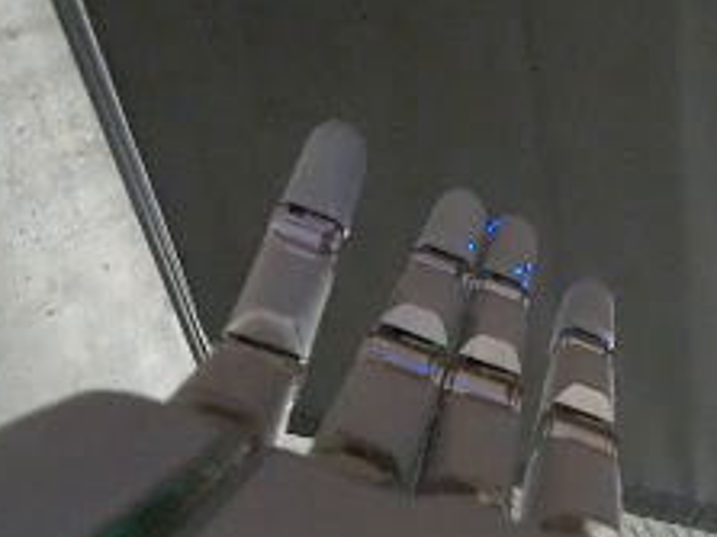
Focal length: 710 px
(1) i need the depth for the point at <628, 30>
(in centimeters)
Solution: It's about 42.8 cm away.
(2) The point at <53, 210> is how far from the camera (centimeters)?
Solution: Somewhere near 81.0 cm.
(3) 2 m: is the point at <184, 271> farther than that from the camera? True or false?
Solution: False
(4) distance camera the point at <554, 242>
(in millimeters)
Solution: 524 mm or so.
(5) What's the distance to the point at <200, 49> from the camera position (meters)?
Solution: Roughly 0.620 m.
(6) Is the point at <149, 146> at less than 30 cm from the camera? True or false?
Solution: False
